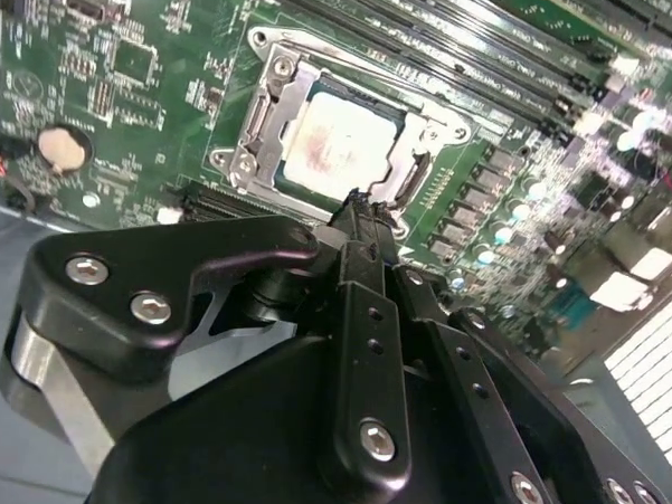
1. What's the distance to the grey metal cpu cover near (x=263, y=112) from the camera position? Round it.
Along the camera's viewing axis, the grey metal cpu cover near (x=263, y=112) is 7 inches out.
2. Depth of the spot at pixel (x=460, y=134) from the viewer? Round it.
The spot at pixel (x=460, y=134) sits 8 inches from the camera.
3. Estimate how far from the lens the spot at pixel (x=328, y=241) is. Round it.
The spot at pixel (x=328, y=241) sits 5 inches from the camera.
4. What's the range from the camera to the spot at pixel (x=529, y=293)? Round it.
Measured from the camera, the spot at pixel (x=529, y=293) is 10 inches away.
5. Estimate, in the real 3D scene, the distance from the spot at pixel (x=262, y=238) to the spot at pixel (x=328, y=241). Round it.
The spot at pixel (x=328, y=241) lies at a distance from the spot at pixel (x=262, y=238) of about 1 inch.
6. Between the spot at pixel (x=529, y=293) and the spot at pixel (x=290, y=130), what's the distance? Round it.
A string stretched from the spot at pixel (x=529, y=293) to the spot at pixel (x=290, y=130) would measure 6 inches.
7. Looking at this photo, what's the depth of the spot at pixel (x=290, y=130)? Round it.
From the viewpoint of this photo, the spot at pixel (x=290, y=130) is 7 inches away.
